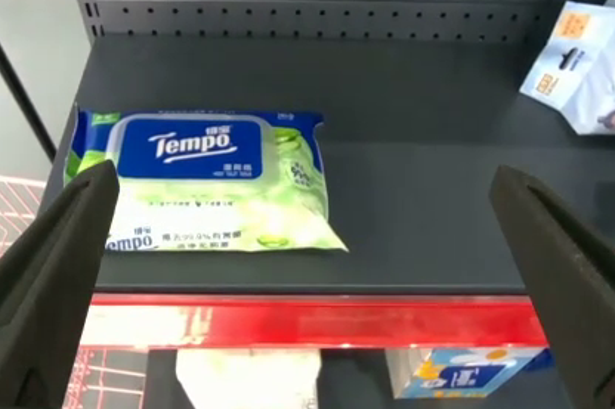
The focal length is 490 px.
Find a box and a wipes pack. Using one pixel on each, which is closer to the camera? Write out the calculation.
Box: at (435, 372), depth ≈ 58.1 cm
Wipes pack: at (221, 172), depth ≈ 31.8 cm
Compare the depths: 31.8 < 58.1
Closer: wipes pack
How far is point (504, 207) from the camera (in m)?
0.119
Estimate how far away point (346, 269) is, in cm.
33.7
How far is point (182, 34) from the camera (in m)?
0.497
